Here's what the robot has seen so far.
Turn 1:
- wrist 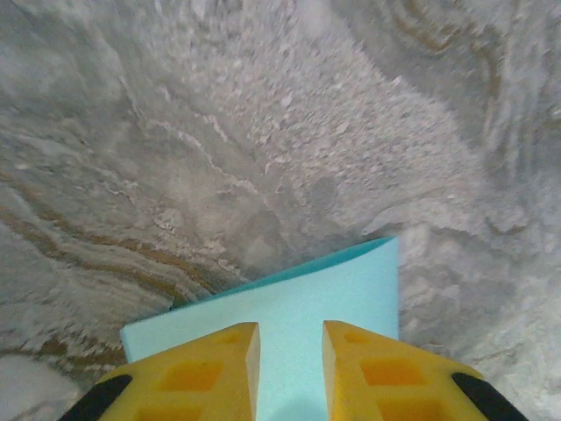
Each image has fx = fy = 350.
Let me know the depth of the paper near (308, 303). 4.7 inches
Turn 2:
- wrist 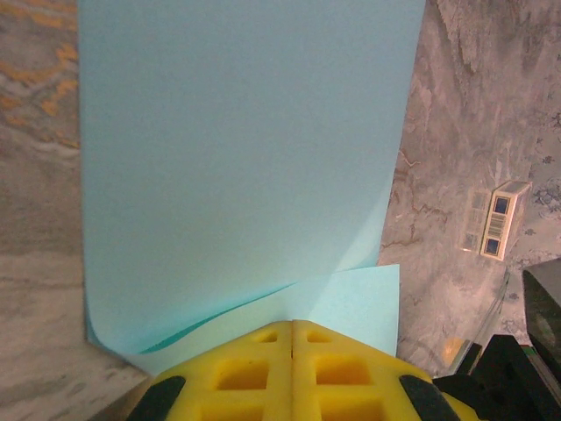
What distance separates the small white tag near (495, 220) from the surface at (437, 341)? 4.6 inches
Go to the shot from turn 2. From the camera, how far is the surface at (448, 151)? 6.8 inches
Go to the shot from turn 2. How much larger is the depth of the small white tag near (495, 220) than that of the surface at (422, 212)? 5.0 inches
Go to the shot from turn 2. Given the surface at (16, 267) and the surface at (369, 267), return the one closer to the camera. The surface at (16, 267)
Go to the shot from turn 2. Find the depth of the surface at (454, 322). 11.4 inches
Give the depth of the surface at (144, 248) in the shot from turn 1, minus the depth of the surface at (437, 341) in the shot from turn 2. -6.5 inches
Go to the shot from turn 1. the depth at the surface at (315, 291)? 4.7 inches
